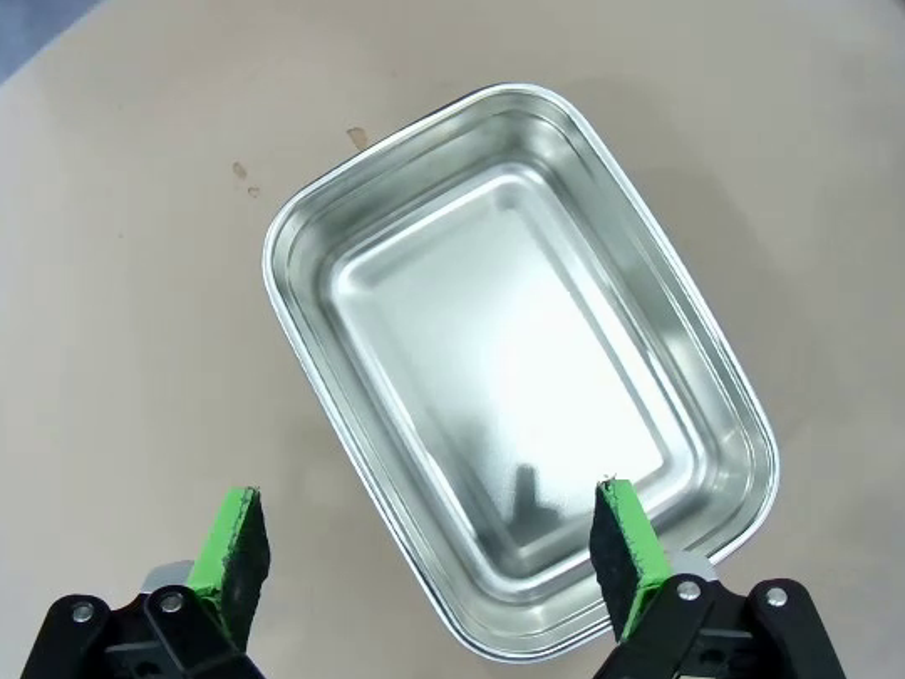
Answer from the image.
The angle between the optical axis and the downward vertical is 7 degrees.
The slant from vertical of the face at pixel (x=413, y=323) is 90 degrees.
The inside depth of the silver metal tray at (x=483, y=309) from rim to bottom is 51 millimeters.
